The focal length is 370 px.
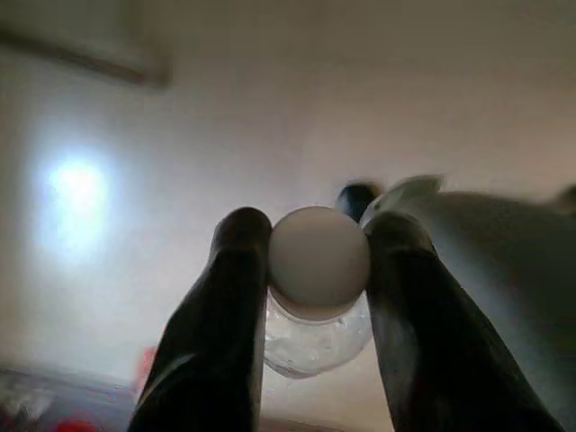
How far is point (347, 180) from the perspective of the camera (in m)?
0.585

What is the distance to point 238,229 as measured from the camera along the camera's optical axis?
0.086 metres

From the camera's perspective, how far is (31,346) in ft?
2.572

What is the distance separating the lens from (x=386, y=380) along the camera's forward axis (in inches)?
3.08

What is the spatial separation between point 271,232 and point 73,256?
2.482ft

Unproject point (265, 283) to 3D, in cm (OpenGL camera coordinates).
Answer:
(-0.5, -1.4, -7.8)

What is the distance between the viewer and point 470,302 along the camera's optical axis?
6.8 centimetres

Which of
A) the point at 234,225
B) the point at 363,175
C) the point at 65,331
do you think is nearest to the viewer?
the point at 234,225

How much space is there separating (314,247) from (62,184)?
752 millimetres

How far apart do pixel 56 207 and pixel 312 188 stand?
19.80 inches

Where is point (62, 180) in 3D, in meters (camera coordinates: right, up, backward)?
(-0.434, 0.068, -0.695)

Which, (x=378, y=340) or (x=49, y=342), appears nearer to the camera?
(x=378, y=340)

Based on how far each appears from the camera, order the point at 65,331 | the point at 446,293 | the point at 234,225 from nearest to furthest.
the point at 446,293, the point at 234,225, the point at 65,331

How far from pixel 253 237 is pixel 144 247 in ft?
2.104

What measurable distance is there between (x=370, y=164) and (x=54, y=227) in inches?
24.18

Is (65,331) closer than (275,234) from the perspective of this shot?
No

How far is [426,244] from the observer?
0.271ft

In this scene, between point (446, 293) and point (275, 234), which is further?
point (275, 234)

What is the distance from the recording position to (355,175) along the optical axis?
1.892ft

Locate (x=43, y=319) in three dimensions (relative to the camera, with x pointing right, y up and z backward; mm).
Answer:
(-521, -220, -770)

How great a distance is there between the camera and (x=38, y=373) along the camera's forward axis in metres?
0.789

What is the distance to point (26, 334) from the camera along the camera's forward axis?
782 mm

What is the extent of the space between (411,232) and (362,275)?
0.051 feet
